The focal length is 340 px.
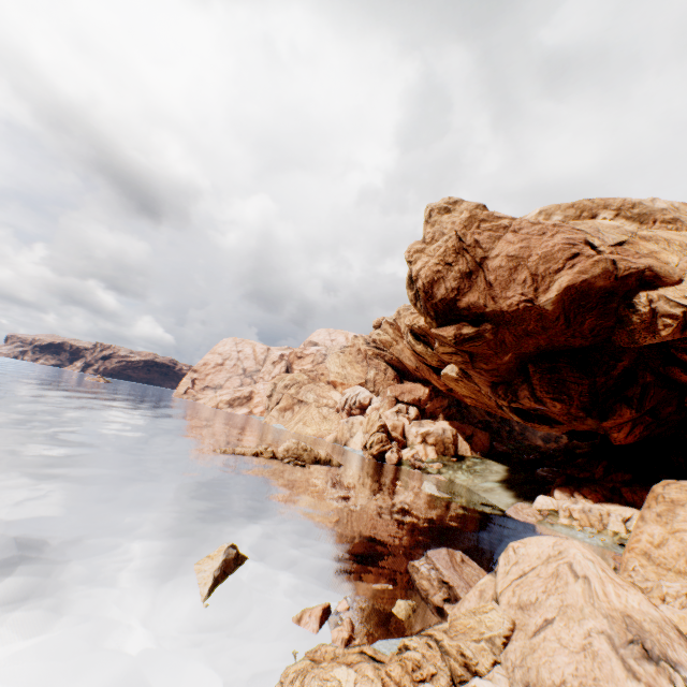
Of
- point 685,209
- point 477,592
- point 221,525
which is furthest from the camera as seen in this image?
point 685,209

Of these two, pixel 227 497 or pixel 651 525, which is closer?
pixel 651 525

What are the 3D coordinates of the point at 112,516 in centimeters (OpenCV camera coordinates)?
(-1243, 931, 1845)

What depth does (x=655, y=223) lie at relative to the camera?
132ft

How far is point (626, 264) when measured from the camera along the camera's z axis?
31.3 metres

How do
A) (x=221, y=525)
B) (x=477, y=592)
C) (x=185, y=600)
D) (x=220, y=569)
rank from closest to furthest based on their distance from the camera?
(x=477, y=592), (x=185, y=600), (x=220, y=569), (x=221, y=525)

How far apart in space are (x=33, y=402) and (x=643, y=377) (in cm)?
7765

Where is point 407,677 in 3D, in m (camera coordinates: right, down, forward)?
(1.37, 7.19, 7.39)

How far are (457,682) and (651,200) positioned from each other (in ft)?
185

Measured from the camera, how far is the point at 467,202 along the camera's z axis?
50406mm

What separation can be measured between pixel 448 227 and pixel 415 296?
31.3ft

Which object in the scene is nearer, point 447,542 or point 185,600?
point 185,600

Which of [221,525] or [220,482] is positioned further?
[220,482]

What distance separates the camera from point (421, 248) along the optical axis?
143 feet

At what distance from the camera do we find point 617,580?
7141 mm

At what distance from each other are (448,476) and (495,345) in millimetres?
28885

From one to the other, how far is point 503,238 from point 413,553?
101ft

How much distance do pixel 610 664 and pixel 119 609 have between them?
13.9 meters

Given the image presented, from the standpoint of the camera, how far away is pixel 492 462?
61.6 m

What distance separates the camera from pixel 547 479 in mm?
47688

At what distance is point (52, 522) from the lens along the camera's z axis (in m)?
16.6

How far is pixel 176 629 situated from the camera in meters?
11.2

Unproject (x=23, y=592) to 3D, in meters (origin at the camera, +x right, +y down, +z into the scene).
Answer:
(-10.81, 8.38, 11.59)
